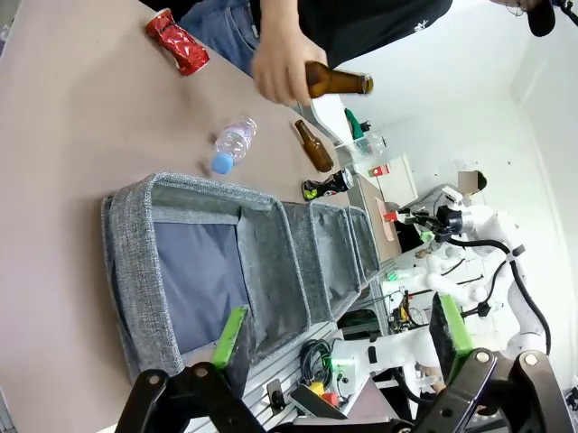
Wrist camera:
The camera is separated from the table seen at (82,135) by 1.0 ft.
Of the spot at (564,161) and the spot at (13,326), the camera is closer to the spot at (13,326).
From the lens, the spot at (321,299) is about 1.8 ft away.
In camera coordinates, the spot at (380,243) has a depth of 7.0 ft.
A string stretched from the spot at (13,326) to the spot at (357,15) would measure 2.7 ft.
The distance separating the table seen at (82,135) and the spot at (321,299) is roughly 1.4 ft.
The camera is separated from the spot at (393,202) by 9.3 ft.
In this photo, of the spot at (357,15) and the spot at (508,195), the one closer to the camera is the spot at (357,15).
